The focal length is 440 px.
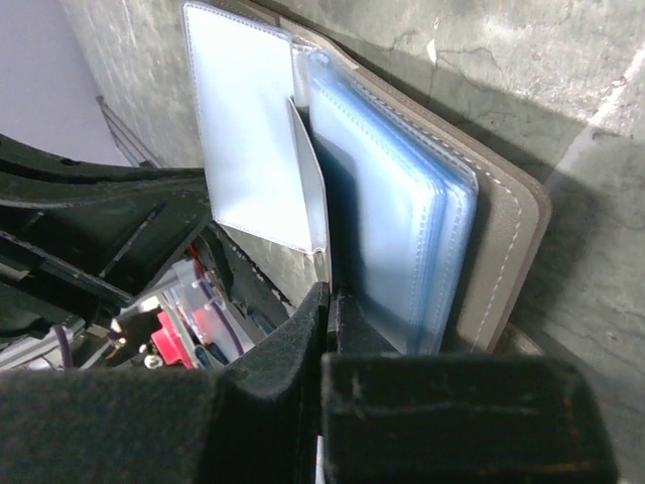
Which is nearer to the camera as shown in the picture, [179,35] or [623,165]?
[623,165]

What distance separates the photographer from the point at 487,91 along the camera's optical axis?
0.275 ft

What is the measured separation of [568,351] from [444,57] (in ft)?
0.23

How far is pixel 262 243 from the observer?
0.27 meters

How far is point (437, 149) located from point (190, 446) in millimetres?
71

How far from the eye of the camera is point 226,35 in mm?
144

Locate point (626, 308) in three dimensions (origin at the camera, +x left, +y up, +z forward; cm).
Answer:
(-5.7, -1.2, 7.8)

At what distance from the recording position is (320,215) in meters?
0.13

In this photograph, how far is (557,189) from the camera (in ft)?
0.26

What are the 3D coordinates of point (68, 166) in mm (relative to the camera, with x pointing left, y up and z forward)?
(126, 37, 225)

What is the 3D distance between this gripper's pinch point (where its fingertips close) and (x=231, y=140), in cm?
7.3

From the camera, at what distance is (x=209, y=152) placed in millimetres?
184

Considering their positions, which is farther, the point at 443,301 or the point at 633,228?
the point at 443,301

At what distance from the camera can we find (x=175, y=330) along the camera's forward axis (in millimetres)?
1384

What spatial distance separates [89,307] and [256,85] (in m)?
0.15

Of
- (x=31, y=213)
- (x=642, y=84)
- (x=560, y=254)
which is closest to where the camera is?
(x=642, y=84)

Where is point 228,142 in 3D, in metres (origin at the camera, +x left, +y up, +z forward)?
(0.036, 0.039, 0.173)

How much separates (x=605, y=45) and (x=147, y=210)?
0.21 meters

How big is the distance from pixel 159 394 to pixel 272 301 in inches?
10.52

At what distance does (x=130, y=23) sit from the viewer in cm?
29.4

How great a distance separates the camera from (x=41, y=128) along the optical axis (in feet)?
1.93

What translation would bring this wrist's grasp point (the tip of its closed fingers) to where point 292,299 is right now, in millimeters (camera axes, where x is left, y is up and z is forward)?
(22, -17, 115)

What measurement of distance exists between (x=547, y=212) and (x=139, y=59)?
0.32m

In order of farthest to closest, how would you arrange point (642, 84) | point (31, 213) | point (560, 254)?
point (31, 213) → point (560, 254) → point (642, 84)

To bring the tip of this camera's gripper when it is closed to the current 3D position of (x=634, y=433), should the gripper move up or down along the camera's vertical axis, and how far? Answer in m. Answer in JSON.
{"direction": "down", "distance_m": 0.023}

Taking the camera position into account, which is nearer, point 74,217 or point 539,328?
point 539,328

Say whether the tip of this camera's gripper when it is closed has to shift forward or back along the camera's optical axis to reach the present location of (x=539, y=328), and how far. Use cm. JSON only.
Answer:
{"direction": "back", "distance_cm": 5.0}
